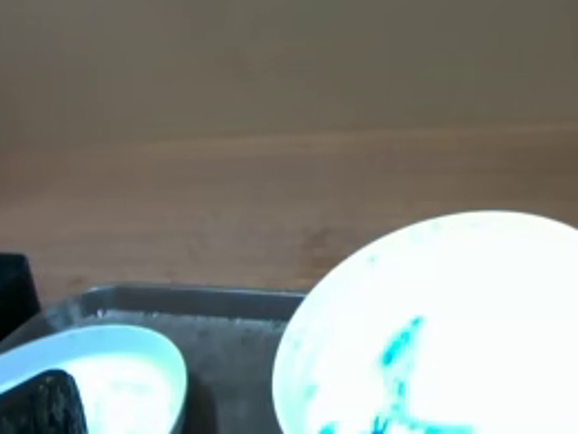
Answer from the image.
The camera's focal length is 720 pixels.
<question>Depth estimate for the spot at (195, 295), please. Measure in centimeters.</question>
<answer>about 50.3 centimeters</answer>
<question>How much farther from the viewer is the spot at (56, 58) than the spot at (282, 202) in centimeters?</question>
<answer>about 24.7 centimeters</answer>
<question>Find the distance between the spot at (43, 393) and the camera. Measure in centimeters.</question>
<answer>about 9.6 centimeters</answer>
